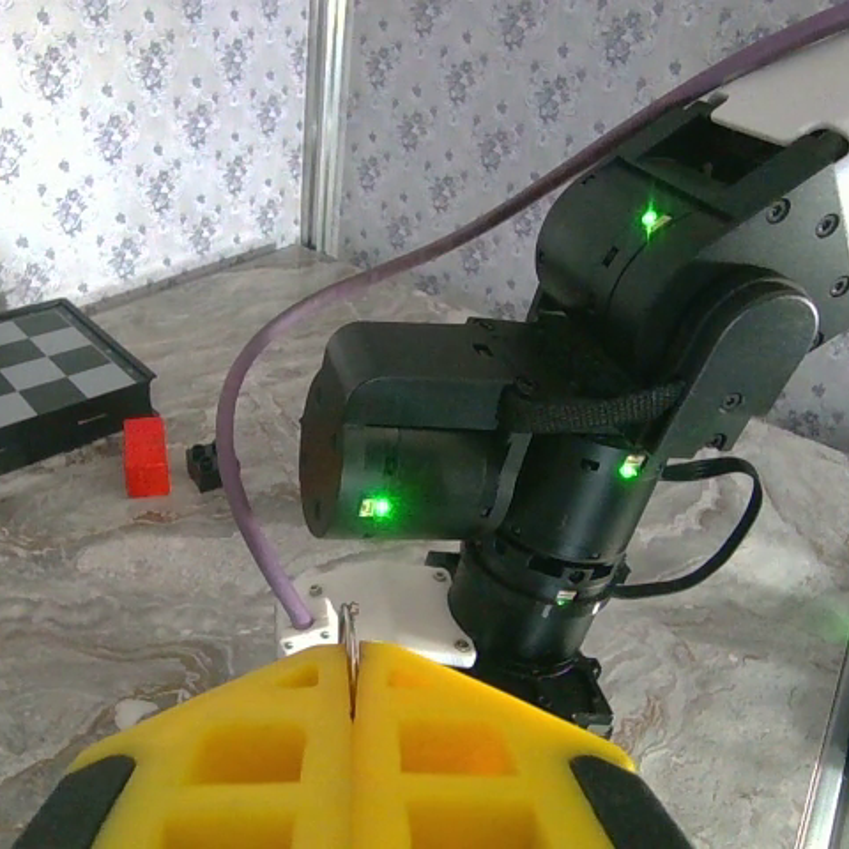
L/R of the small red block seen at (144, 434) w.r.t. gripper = Left
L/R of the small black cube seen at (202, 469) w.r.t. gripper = Left
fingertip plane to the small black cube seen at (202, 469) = 38 centimeters
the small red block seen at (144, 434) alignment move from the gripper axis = Left by 15 centimeters, down by 16 centimeters
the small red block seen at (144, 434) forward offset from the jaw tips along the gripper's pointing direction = 39 centimeters
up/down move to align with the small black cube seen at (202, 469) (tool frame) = Down by 18 centimeters
